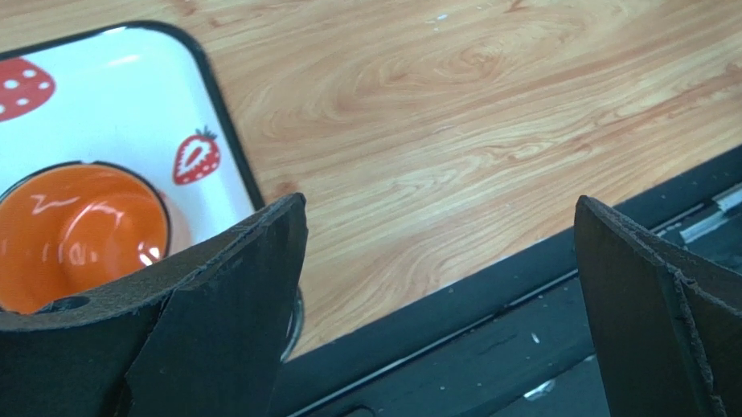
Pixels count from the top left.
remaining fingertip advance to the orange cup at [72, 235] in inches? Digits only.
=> 3.3
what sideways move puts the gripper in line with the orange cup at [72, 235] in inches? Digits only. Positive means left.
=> +9.4
